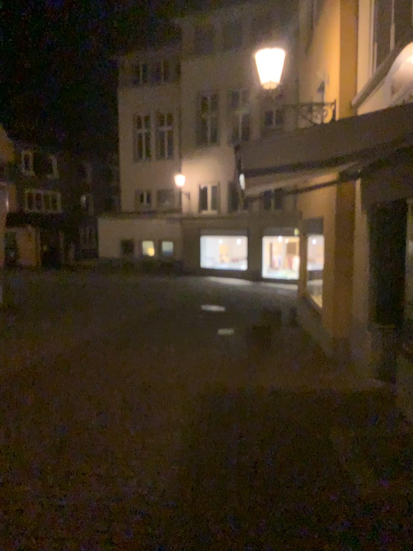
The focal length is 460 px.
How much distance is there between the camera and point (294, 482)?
3.19m

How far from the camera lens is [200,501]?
9.71 ft

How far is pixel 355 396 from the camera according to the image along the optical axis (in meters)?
4.90

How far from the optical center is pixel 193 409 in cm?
462

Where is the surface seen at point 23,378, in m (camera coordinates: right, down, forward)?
(-1.93, 1.16, 4.92)

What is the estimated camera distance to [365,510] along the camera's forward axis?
2.80 metres

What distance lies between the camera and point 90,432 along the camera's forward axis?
3854 mm

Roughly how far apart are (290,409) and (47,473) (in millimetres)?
2441

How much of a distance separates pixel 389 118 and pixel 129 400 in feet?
11.3

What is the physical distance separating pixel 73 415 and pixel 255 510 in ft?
6.62

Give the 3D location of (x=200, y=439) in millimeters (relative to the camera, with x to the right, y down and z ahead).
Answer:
(-47, 1430, 3914)

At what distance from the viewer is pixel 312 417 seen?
4402mm

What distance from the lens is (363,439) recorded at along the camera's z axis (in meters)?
3.86

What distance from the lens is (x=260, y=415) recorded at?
4.52 m

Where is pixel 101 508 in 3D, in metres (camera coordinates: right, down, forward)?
(-0.63, 1.44, 2.81)
